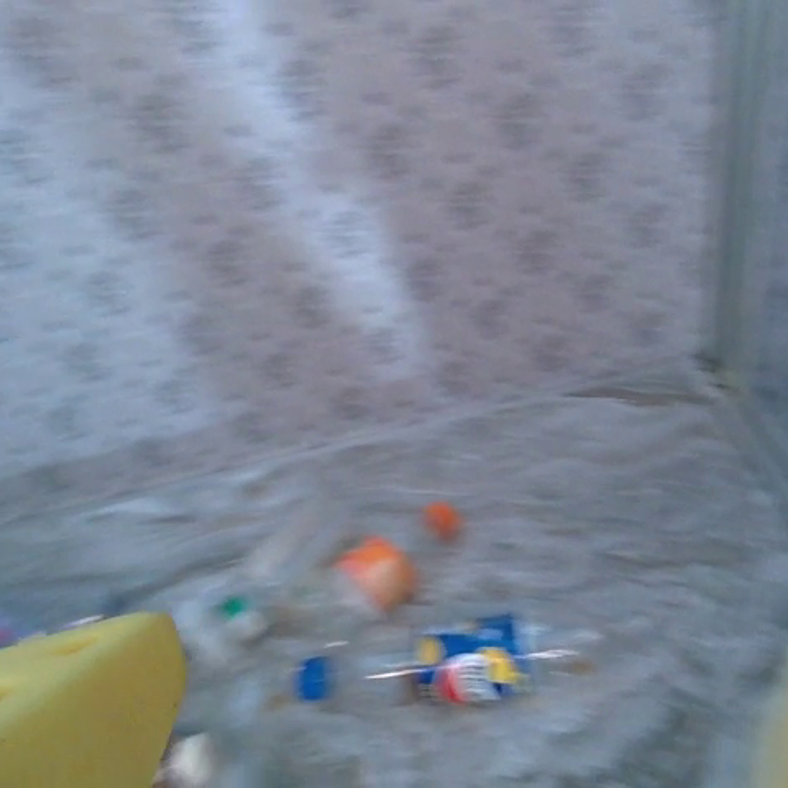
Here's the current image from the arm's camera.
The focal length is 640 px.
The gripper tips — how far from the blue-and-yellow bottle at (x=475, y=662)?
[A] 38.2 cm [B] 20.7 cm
A
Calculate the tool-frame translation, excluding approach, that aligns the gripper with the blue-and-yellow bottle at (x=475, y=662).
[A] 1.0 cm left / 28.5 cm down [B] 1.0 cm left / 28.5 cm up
A
